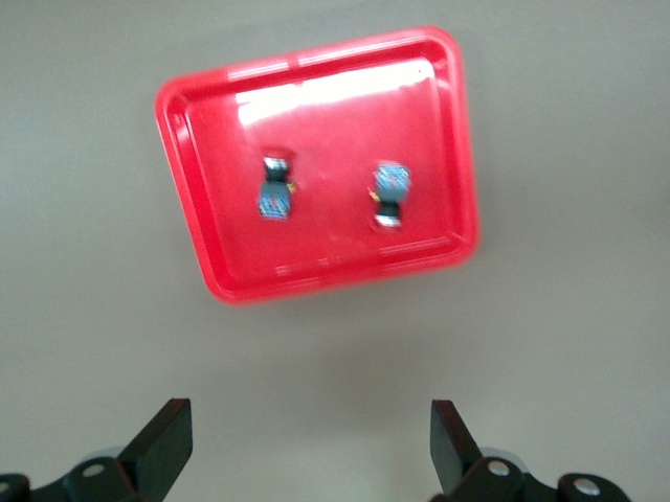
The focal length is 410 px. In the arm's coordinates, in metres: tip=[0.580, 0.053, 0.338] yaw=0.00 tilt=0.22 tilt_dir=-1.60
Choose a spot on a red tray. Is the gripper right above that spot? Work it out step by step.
Red tray: pixel (354, 105)
Spot straight below the gripper: (330, 220)
Gap right in the image ≈ 0.031 m
Gap up in the image ≈ 0.132 m
Image right, in the arm's axes = (cos(yaw), sin(yaw)) = (cos(0.00), sin(0.00)) = (1.000, 0.000)
Image up, in the arm's axes = (-sin(yaw), cos(yaw)) = (0.000, 1.000)
Move = gap right × image right + gap up × image up = 0.031 × (1.000, 0.000) + 0.132 × (0.000, 1.000) = (0.031, 0.132) m
Target = tip + move = (0.580, 0.053) + (0.031, 0.132) = (0.611, 0.185) m
Length of the move = √(0.031² + 0.132²) = 0.136 m
Lined up (within 0.02 m)? 0.136 ≥ 0.02, so no
